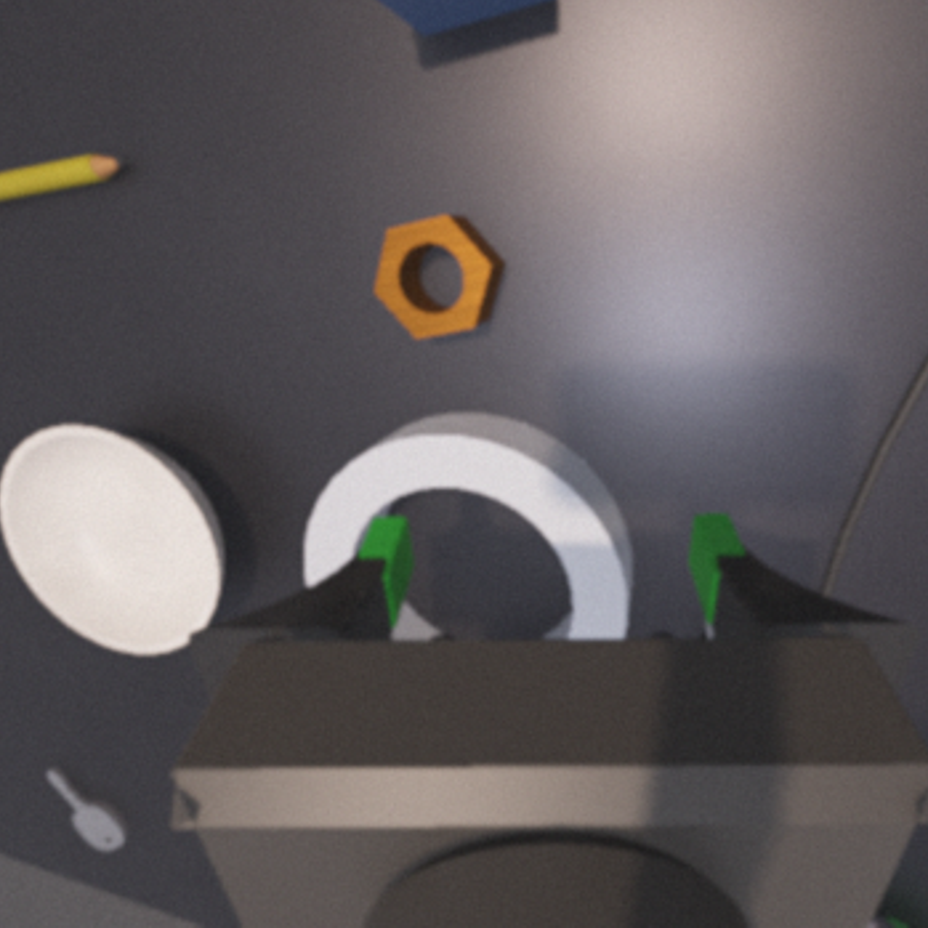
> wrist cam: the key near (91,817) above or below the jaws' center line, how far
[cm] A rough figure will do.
22 cm down relative to the gripper axis.
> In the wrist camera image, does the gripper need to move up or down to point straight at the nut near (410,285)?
The answer is up.
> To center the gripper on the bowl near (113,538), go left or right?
Left, I think.
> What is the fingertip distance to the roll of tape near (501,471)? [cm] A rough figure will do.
The roll of tape near (501,471) is 4 cm away.
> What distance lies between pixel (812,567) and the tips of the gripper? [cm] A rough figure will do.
Roughly 10 cm.
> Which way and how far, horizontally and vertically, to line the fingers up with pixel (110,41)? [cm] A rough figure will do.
Go 14 cm to the left and 11 cm up.
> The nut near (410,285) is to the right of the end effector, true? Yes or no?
No
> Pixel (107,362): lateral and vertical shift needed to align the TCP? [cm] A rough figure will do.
Translate 17 cm to the left and 1 cm up.
